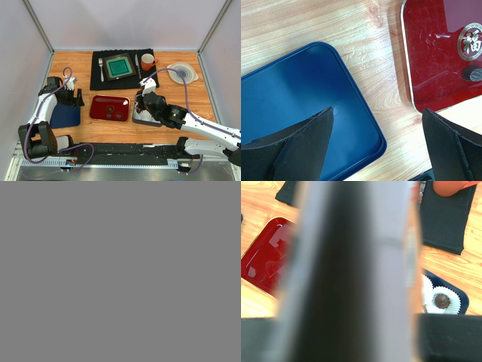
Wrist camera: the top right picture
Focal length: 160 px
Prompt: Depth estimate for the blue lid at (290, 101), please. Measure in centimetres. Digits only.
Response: 20.6

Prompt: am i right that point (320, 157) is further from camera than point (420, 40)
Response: No.

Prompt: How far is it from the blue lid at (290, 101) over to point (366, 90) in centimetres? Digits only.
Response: 9.4

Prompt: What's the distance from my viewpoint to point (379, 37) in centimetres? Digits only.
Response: 20.5

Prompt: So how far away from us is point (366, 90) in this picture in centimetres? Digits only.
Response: 22.3

